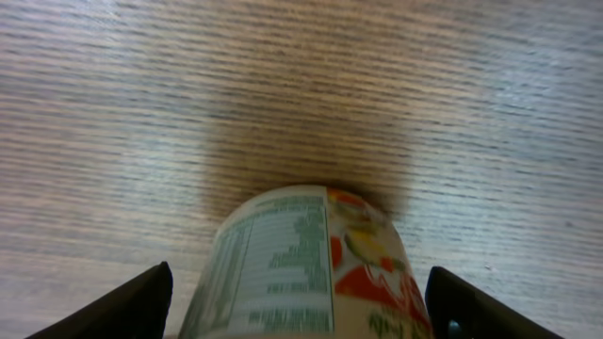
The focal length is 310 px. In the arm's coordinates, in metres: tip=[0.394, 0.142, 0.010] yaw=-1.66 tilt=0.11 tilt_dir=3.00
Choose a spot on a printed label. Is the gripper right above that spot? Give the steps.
Printed label: pixel (292, 246)
Going straight down, the gripper lands at: (298, 235)
Error right in the picture ≈ -0.001 m
Error up in the picture ≈ 0.025 m, ignoring height (the point only appears below the landing spot because of the viewpoint)
Picture right, in the arm's axes = (cos(yaw), sin(yaw)) = (cos(-1.66), sin(-1.66)) = (-0.089, -0.996)
Picture up, in the arm's axes = (-sin(yaw), cos(yaw)) = (0.996, -0.089)
Move = error right · picture right + error up · picture up = -0.001 · (-0.089, -0.996) + 0.025 · (0.996, -0.089) = (0.025, -0.001) m
New position = tip + move = (0.394, 0.142) + (0.025, -0.001) = (0.419, 0.141) m
Distance to move = √(0.025² + (-0.001)²) = 0.025 m
Lined up (within 0.02 m)? 0.025 ≥ 0.02, so no
